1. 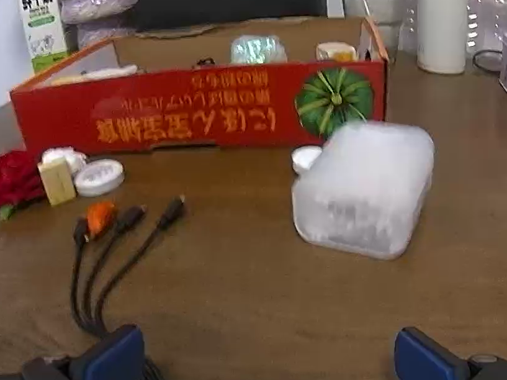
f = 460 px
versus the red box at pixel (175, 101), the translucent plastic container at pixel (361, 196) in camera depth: closer
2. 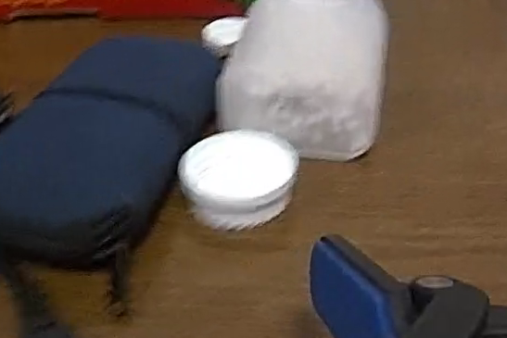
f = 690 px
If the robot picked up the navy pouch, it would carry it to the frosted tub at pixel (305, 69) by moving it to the right in the frame.
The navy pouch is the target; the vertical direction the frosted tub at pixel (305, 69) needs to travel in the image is down.
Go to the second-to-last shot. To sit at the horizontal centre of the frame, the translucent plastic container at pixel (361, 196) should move left.
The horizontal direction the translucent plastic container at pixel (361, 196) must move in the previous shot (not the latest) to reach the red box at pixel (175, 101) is left.
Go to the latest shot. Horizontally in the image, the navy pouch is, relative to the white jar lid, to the left.
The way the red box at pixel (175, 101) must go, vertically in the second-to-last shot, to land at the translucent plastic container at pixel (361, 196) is down.
